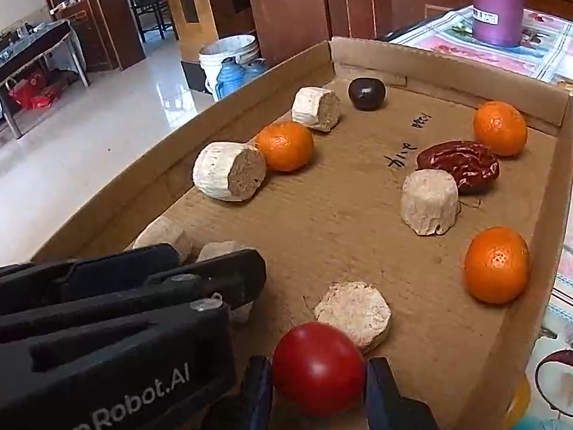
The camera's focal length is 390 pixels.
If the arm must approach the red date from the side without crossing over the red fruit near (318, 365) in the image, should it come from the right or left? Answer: right
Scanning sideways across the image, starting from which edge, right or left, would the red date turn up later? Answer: left
